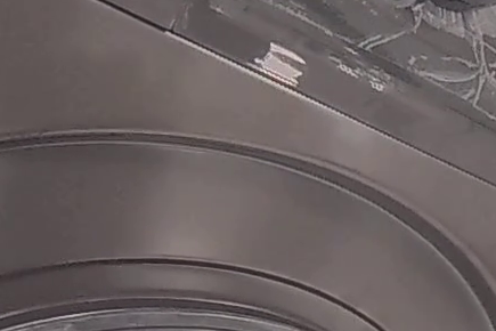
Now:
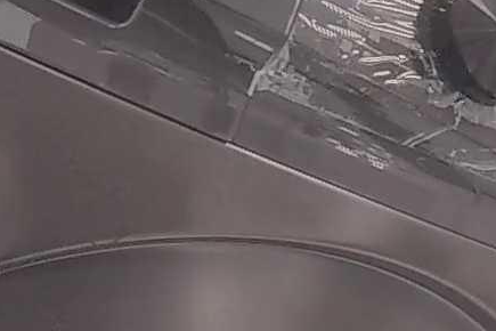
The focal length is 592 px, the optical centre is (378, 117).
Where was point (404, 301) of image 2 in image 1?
[359, 219]
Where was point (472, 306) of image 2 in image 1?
[432, 229]
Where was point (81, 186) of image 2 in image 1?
[15, 73]
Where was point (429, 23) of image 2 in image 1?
out of view
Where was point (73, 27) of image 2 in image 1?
out of view
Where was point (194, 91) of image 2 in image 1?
out of view
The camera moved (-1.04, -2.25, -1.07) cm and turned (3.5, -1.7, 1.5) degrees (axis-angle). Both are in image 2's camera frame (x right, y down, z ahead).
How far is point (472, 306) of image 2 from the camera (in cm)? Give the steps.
In image 1: (432, 229)
Lens distortion: too large to triangulate
Depth by eye ≈ 25.9 cm
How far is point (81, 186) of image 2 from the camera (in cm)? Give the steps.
In image 1: (15, 73)
Lens distortion: too large to triangulate
Depth by eye ≈ 17.6 cm
